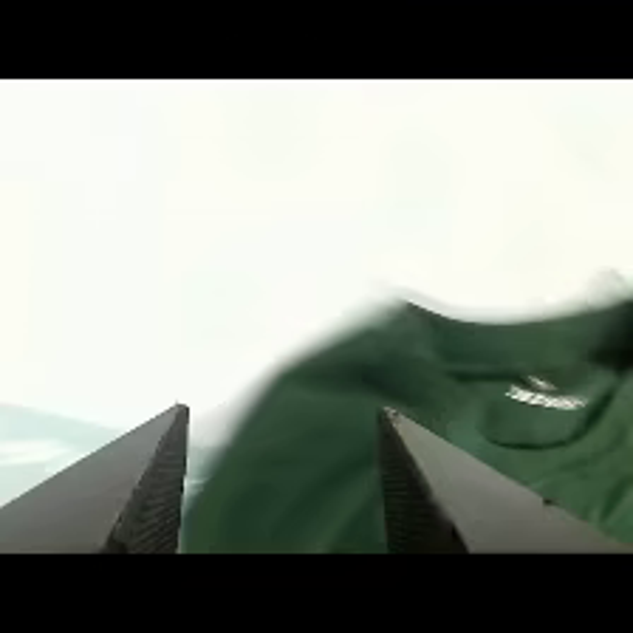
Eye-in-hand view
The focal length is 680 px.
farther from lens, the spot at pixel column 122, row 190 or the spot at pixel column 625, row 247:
spot at pixel column 625, row 247
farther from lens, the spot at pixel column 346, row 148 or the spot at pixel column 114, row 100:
spot at pixel column 346, row 148
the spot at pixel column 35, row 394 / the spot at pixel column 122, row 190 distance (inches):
3.1
